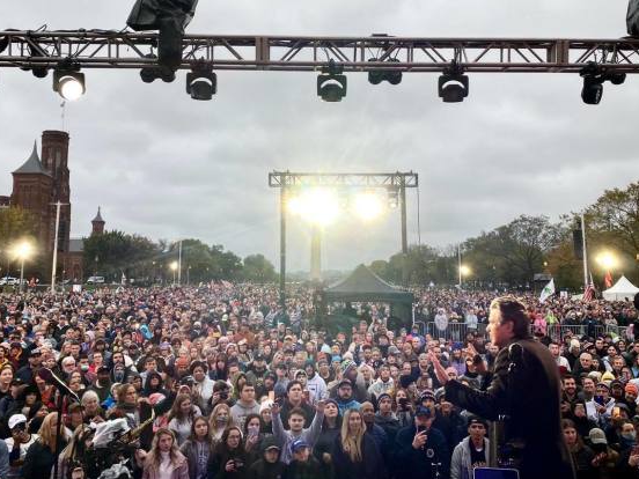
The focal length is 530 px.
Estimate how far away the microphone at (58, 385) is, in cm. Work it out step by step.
Edges: (39, 368), (78, 401)
Actual size across the line of sight ≈ 41.0 cm
Size in pixels = √((78 − 39)² + (401 − 368)²) = 51 px
Distance from the camera = focal length × actual size ÷ size in pixels = 530 × 41.0 ÷ 51 = 426.1 cm
